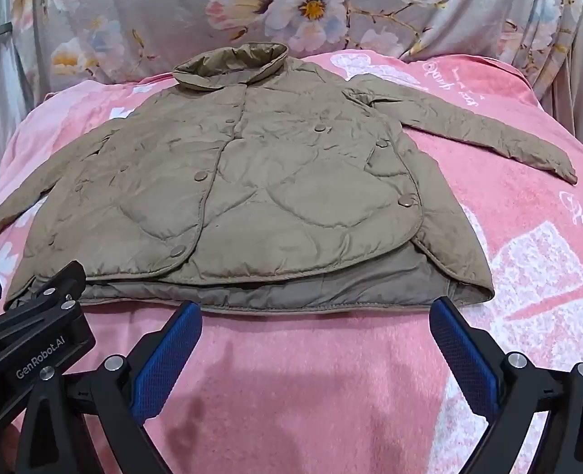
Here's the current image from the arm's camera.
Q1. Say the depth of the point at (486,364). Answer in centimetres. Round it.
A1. 6 cm

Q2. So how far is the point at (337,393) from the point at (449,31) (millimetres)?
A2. 714 mm

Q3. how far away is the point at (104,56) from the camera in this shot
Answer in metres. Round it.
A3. 0.53 m

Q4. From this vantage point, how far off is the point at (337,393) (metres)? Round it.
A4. 0.15 m

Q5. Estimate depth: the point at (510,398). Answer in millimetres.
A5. 44 mm

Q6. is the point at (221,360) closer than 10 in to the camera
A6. Yep

